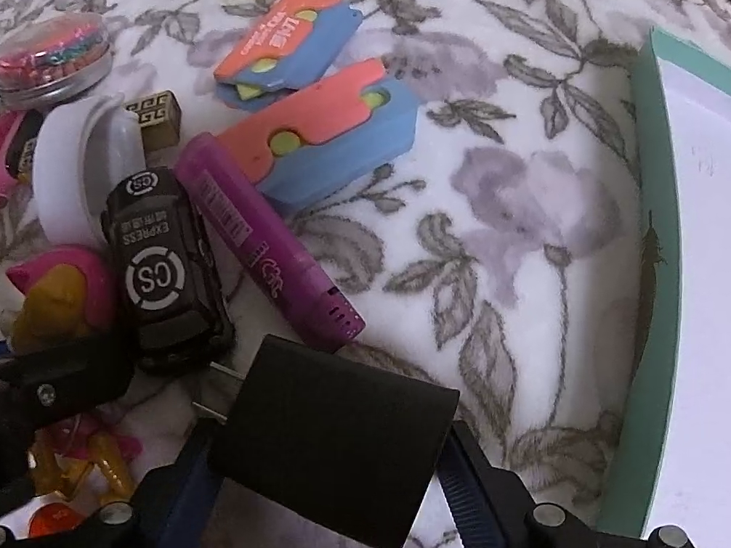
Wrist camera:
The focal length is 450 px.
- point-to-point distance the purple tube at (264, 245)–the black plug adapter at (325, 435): 0.06m.
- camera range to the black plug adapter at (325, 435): 0.09m.
